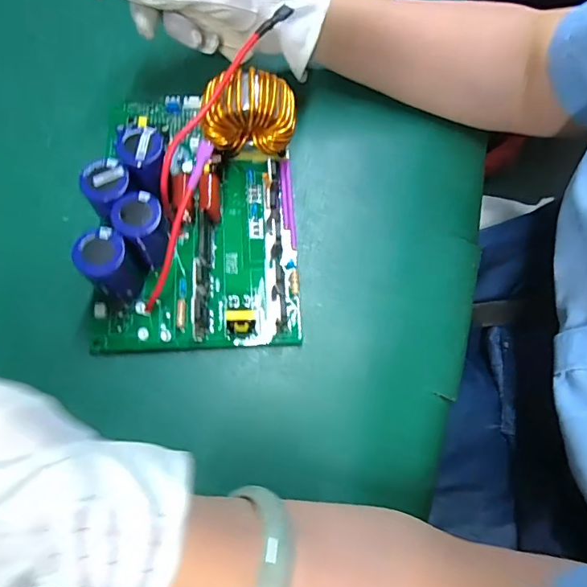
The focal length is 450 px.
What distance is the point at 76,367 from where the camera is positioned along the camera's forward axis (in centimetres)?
27.8

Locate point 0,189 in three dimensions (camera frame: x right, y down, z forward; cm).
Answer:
(-21.6, -7.7, 32.6)

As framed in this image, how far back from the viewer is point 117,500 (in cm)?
16.8

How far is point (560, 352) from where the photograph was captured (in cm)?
31.8

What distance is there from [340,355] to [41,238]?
0.730 ft

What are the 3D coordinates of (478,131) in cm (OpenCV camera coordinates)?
(16.0, -14.1, 39.0)

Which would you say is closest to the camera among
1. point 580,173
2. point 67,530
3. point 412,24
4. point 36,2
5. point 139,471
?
point 67,530

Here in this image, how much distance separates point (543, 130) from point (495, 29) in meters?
0.09

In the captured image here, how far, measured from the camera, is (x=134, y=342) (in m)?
0.29

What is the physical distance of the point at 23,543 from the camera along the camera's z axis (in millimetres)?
153

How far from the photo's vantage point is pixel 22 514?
5.97 inches

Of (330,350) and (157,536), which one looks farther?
(330,350)

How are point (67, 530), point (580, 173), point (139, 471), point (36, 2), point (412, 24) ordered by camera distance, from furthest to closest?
point (36, 2) → point (412, 24) → point (580, 173) → point (139, 471) → point (67, 530)

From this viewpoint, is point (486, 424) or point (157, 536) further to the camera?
point (486, 424)

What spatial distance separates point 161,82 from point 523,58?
0.28m

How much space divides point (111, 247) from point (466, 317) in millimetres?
246

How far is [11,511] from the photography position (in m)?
0.15

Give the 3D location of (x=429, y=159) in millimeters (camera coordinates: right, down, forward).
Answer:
(113, -111, 371)

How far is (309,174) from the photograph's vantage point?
0.35m

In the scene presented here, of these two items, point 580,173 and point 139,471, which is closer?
point 139,471

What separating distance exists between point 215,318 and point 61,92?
0.761ft

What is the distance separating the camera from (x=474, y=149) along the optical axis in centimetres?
38.3

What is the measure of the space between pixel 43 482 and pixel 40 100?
1.048ft
